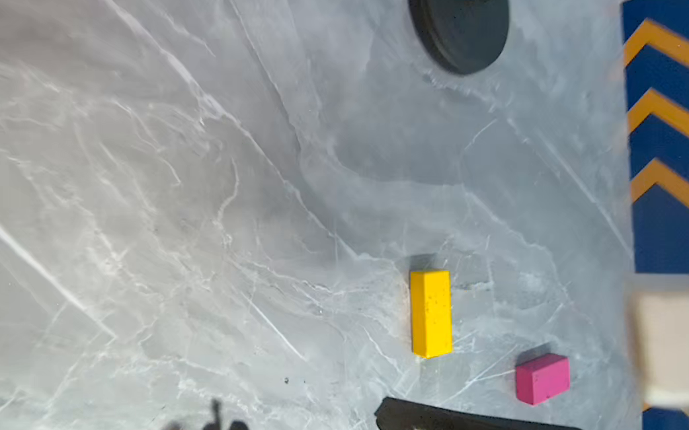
Q1. Is the point at (423, 209) less than 0.2 metres from the camera?
A1. no

Q2. Depth of the point at (391, 384) from the viewer, in m?
A2. 0.357

Q3. What's the depth to the point at (335, 190), in m?
A3. 0.322

Q4. Estimate depth: the point at (118, 312). Measure in m.
A4. 0.218

Q5. How far is the point at (198, 350) from the point at (391, 384), in m?
A5. 0.164

Q6. What is the depth value of the point at (207, 279), in m?
A6. 0.254

Q7. dist the point at (335, 190) to the point at (423, 209), in m?
A7. 0.092

